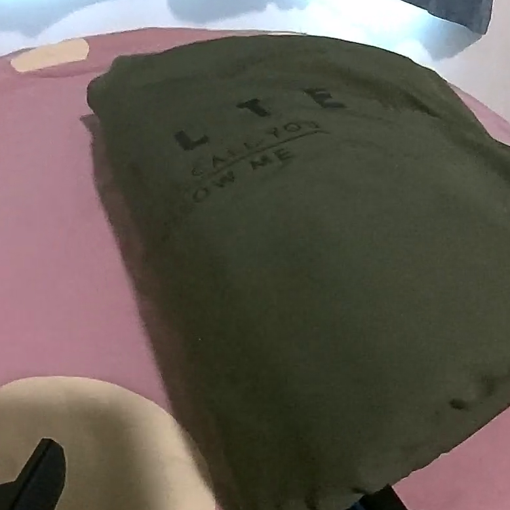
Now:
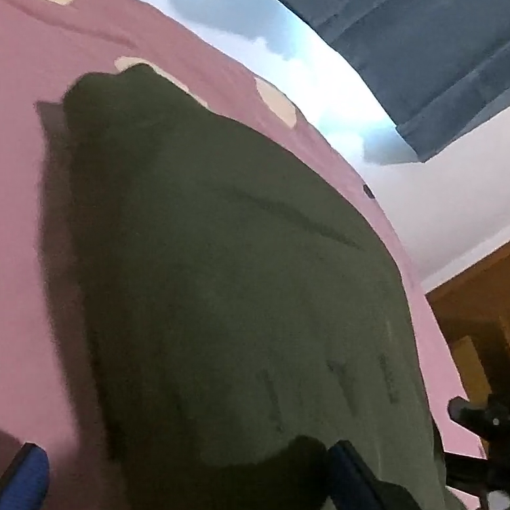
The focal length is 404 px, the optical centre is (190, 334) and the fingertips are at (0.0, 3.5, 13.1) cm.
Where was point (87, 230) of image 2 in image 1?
[128, 165]
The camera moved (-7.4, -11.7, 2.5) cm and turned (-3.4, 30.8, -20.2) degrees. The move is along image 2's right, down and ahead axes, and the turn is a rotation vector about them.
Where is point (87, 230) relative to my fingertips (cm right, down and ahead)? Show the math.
In image 1: (128, 165)
Lens distortion: too large to triangulate
Depth by eye ≈ 16.2 cm
Right of the camera ≈ -4.3 cm
Down from the camera ≈ -4.4 cm
Offset = (right, down, depth) - fingertips = (-4.3, -4.4, 16.2) - (0.0, 3.5, 13.1) = (-4.3, -7.9, 3.1) cm
Would the fingertips close on that exact spot? no
